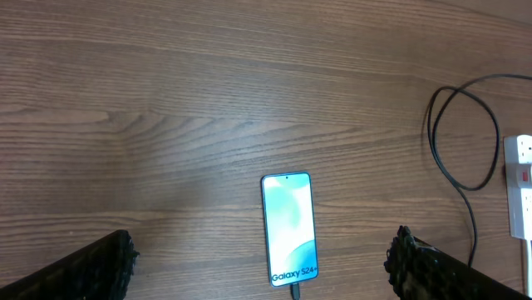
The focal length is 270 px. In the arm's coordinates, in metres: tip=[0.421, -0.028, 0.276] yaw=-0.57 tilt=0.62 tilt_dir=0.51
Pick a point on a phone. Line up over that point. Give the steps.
Phone: pixel (287, 190)
Where the gripper would land: (198, 191)
Offset right in the image ≈ 0.126 m
Offset up in the image ≈ 0.001 m
Image right, in the arm's axes = (cos(yaw), sin(yaw)) = (cos(-0.57), sin(-0.57)) = (0.842, -0.540)
Image up, in the arm's axes = (-sin(yaw), cos(yaw)) = (0.540, 0.842)
Move = offset right × image right + offset up × image up = 0.126 × (0.842, -0.540) + 0.001 × (0.540, 0.842) = (0.107, -0.067) m
New position = tip + move = (0.421, -0.028) + (0.107, -0.067) = (0.528, -0.095) m
Length of the move = √(0.107² + (-0.067)²) = 0.126 m
Already lined up (within 0.02 m)? 0.126 ≥ 0.02, so no
